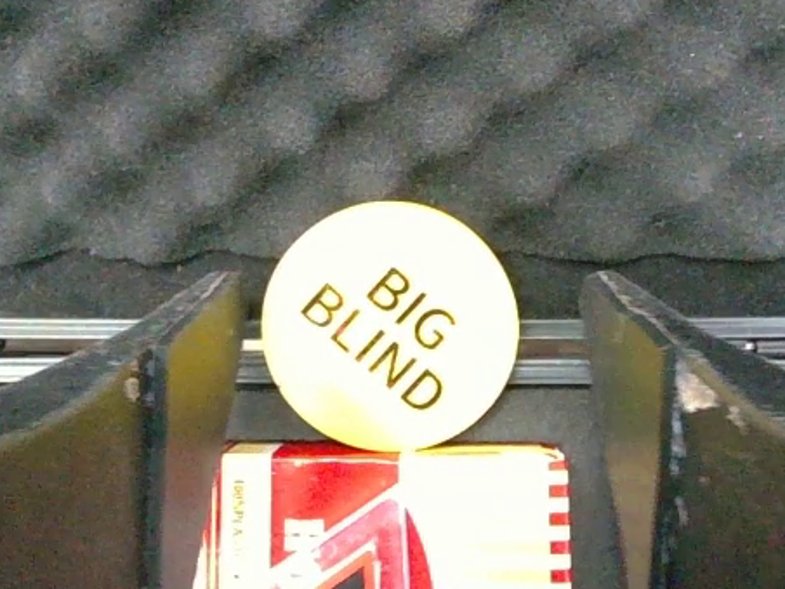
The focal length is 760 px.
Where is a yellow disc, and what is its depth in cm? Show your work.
Position in the image: (388, 325)
Edges: (261, 326), (518, 326)
Span in the image = 518 - 261 = 257 px
True span ~ 4.9 cm
Depth = focal length * true span / span in the image = 760 * 4.9 / 257 = 14.5 cm
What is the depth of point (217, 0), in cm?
14.2
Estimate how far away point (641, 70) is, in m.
0.145
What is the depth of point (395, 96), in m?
0.149
